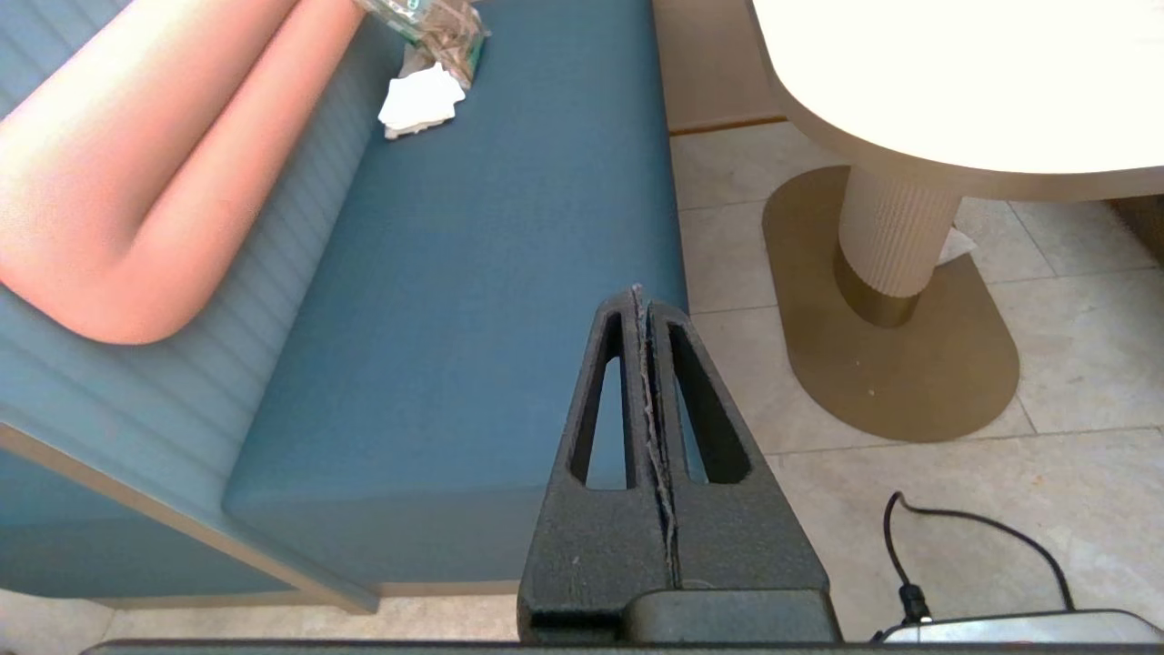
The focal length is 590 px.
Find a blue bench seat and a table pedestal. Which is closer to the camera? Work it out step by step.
Blue bench seat: at (472, 301), depth ≈ 77.9 cm
Table pedestal: at (896, 246), depth ≈ 99.5 cm
Depths: 77.9 < 99.5
Closer: blue bench seat
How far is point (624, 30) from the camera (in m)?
1.114
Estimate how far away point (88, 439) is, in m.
0.585
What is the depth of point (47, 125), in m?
0.541
